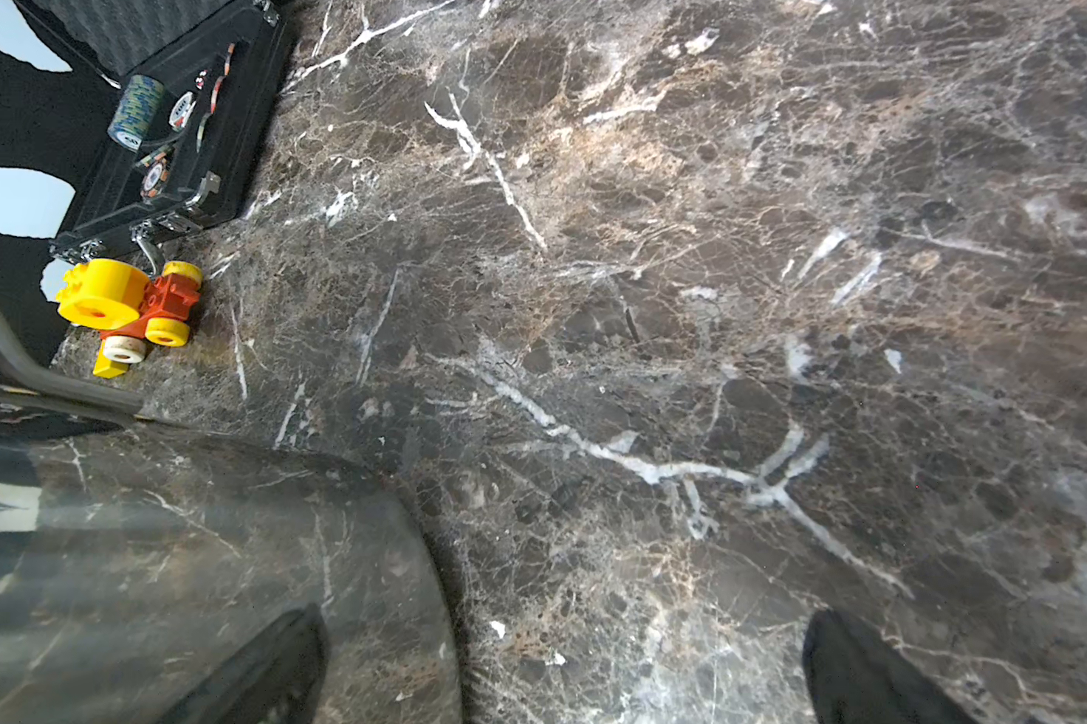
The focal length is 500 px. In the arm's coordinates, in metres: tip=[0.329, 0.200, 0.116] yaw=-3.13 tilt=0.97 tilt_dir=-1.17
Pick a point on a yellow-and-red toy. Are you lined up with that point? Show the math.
Yellow-and-red toy: pixel (125, 309)
Where the gripper would land, going straight down: (698, 605)
Gap right in the image ≈ -0.403 m
Gap up in the image ≈ 0.179 m
Image right, in the arm's axes = (cos(yaw), sin(yaw)) = (cos(-3.13), sin(-3.13)) = (-1.000, -0.012)
Image up, in the arm's axes = (-sin(yaw), cos(yaw)) = (0.012, -1.000)
Move = gap right · image right + gap up · image up = -0.403 · (-1.000, -0.012) + 0.179 · (0.012, -1.000) = (0.405, -0.174) m
Goal = tip + move = (0.329, 0.200) + (0.405, -0.174) = (0.734, 0.026) m
Length of the move = √(0.405² + (-0.174)²) = 0.441 m
Lined up (within 0.02 m)? 0.441 ≥ 0.02, so no
